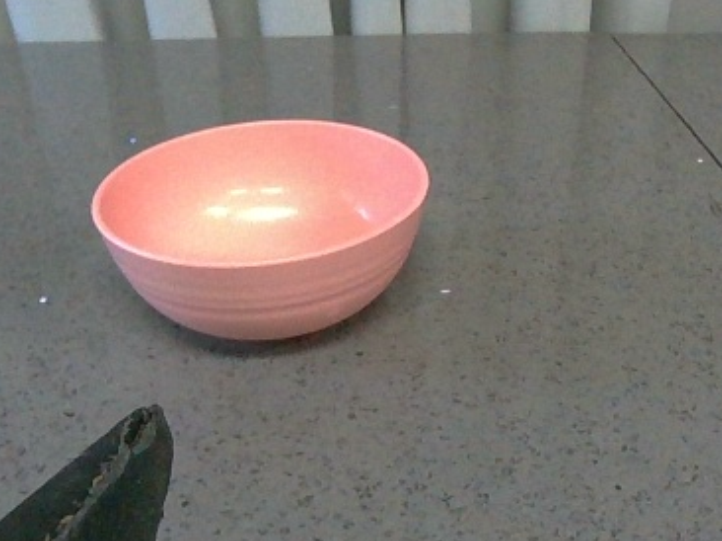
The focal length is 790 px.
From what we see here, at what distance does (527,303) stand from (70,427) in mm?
191

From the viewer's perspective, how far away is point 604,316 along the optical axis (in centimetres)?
33.4

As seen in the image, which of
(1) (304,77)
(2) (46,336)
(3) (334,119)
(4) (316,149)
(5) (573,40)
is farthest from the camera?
(5) (573,40)

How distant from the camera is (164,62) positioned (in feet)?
2.185

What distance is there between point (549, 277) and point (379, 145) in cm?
10.0

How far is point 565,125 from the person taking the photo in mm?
520

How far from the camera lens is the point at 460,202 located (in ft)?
1.410

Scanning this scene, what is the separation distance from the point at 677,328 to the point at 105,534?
288mm

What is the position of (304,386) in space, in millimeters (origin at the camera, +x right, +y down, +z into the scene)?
(-21, 44, 304)

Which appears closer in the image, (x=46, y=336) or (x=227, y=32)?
(x=46, y=336)

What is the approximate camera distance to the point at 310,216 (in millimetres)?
395

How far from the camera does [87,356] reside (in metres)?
0.325

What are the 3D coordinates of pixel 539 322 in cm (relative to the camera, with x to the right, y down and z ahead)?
(7.6, 2.2, 33.2)

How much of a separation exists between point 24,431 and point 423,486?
14.4 centimetres

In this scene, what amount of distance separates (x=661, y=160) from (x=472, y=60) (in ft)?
0.731

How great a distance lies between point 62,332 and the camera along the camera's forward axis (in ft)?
1.111

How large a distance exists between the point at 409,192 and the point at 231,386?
0.364 feet

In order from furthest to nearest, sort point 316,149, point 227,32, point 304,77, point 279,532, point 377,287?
point 227,32, point 304,77, point 316,149, point 377,287, point 279,532

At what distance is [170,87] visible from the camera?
609mm

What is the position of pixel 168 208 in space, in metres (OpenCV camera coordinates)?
(-0.088, -0.029, 0.367)

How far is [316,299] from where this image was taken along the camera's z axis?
0.294m

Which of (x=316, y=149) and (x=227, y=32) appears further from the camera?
(x=227, y=32)

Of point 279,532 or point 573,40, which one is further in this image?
point 573,40
